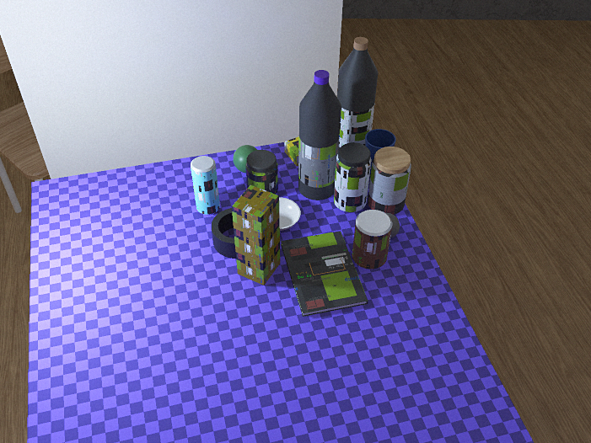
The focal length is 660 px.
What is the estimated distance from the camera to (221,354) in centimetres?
123.3

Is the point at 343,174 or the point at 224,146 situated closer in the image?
the point at 343,174

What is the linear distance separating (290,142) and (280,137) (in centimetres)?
39.8

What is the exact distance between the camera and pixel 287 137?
6.606 ft

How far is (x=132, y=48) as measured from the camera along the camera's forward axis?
5.508 feet

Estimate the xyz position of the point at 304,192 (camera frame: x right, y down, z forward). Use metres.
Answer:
(0.021, -0.067, 1.521)

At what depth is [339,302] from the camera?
1305 millimetres

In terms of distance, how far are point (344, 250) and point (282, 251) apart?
0.430ft

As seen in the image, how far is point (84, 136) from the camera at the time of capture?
1827mm

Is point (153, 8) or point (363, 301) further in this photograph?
point (153, 8)

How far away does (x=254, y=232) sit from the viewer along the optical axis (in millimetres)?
1246

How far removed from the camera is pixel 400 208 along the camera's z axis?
1481 millimetres

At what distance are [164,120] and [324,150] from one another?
62.6cm

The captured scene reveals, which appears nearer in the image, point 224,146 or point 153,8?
point 153,8

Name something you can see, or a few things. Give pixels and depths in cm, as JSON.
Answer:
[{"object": "can", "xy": [372, 238], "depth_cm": 130.8}, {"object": "jar", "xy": [389, 179], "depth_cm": 140.7}]

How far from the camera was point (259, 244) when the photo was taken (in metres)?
1.263

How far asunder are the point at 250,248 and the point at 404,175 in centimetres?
37.2

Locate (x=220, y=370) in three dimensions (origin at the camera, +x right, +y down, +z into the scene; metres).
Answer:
(-0.137, 0.272, 1.211)
